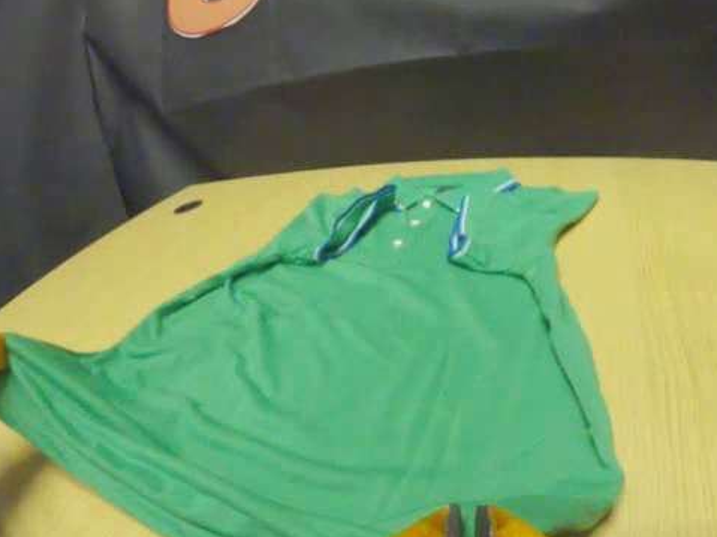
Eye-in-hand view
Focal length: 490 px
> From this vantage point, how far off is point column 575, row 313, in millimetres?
292mm or so.
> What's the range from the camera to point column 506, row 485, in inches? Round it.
That's 8in.
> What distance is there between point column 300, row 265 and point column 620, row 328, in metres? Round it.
Around 0.30m, point to point.
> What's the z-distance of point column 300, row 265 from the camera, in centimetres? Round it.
I'd estimate 46cm.
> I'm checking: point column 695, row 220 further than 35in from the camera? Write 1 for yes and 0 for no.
0
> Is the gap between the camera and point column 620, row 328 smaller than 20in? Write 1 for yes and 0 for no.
1
